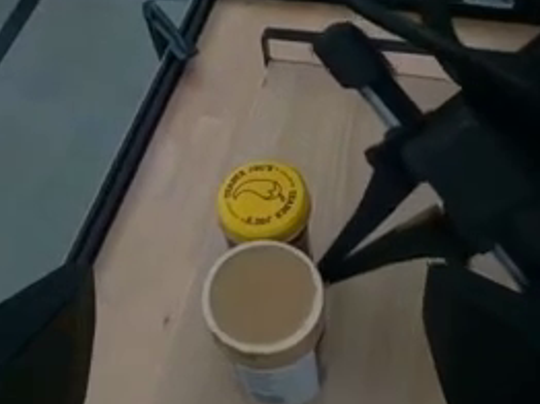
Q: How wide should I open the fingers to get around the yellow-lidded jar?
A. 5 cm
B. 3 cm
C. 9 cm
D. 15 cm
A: A
